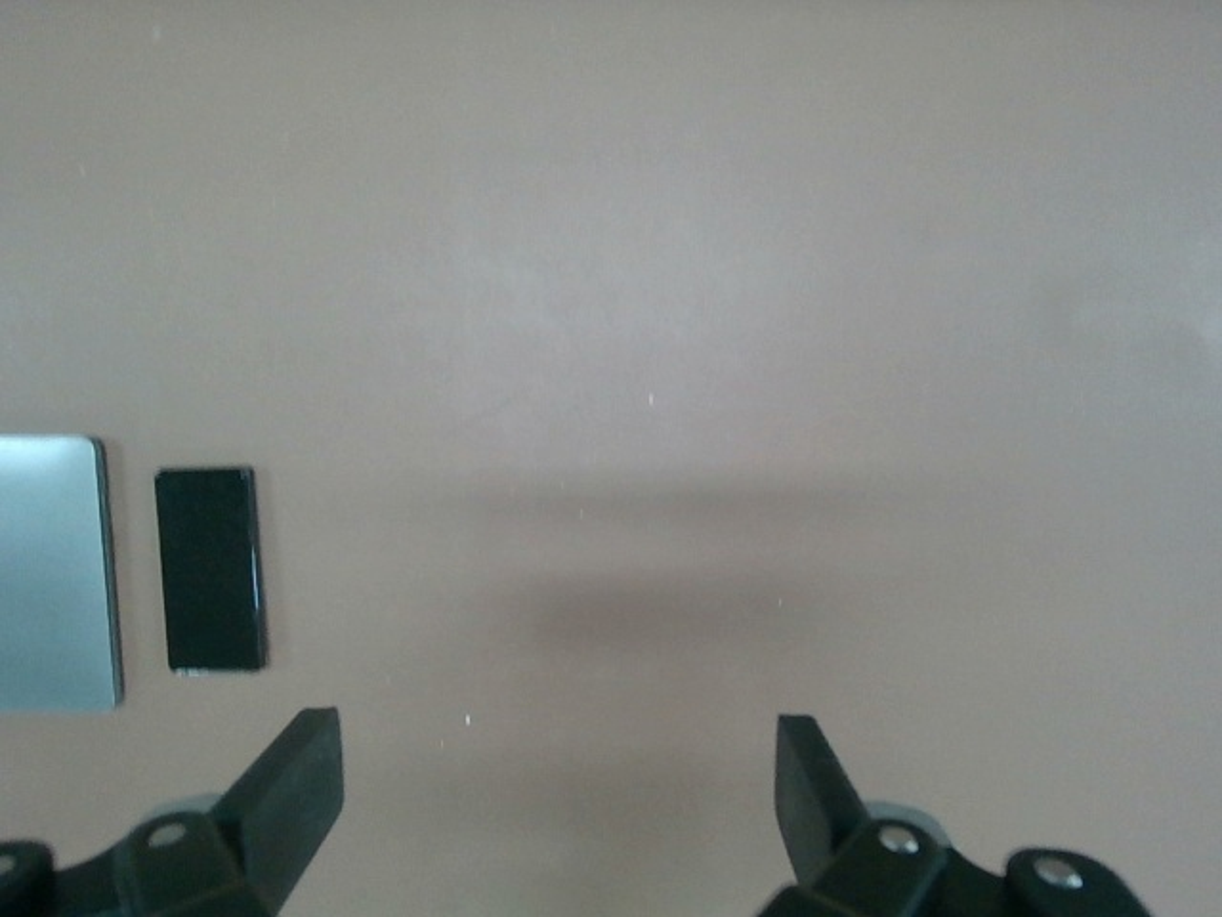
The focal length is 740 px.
The phone located at (210, 568): how wide in cm?
approximately 7.8 centimetres
Determine the length of the phone located at (210, 568). In cm, please.
approximately 15.7 centimetres
